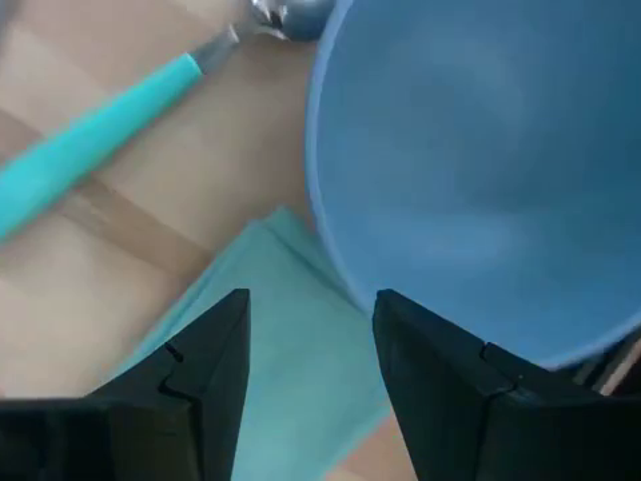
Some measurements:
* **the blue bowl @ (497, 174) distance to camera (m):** 0.219
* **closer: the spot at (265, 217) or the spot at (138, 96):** spot at (138, 96)
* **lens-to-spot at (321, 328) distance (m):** 0.207
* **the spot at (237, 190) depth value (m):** 0.188
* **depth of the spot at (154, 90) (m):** 0.161
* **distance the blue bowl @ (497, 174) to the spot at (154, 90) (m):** 0.162
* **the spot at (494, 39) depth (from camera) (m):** 0.205
